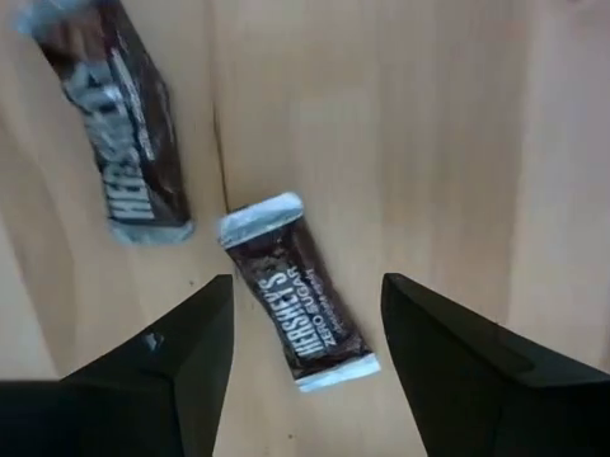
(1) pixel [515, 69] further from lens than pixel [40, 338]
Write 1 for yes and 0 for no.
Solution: 0
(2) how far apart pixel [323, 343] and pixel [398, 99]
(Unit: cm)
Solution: around 8.3 centimeters
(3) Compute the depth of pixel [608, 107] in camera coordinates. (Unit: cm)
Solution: around 12.5 centimeters
